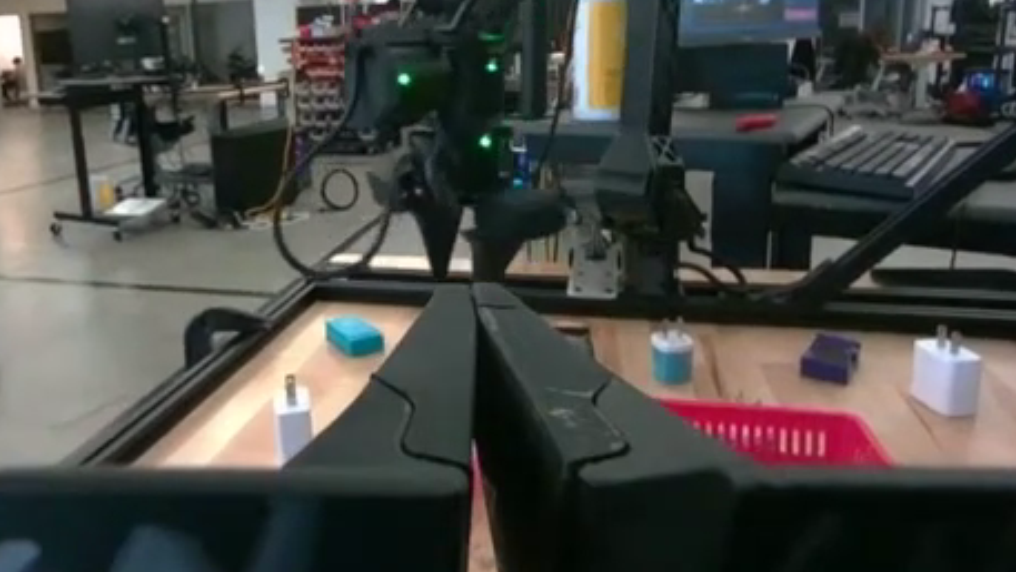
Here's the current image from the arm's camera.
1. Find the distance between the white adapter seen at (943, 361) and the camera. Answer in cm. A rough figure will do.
The white adapter seen at (943, 361) sits about 52 cm away.
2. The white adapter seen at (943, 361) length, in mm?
I'd say 59 mm.
